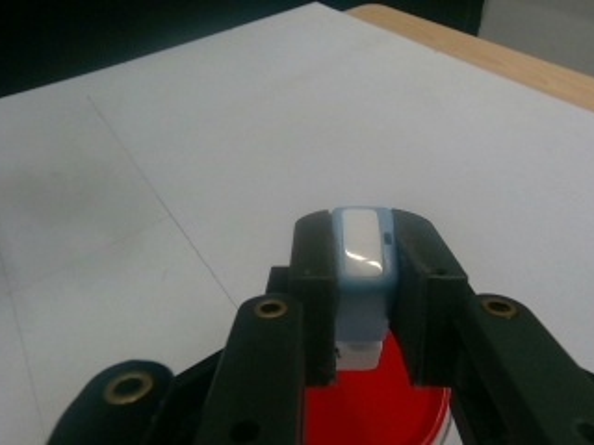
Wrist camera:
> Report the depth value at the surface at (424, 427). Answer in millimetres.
144
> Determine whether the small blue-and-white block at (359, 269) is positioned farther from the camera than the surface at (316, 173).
No.
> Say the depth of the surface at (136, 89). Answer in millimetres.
378
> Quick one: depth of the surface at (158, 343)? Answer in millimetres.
196
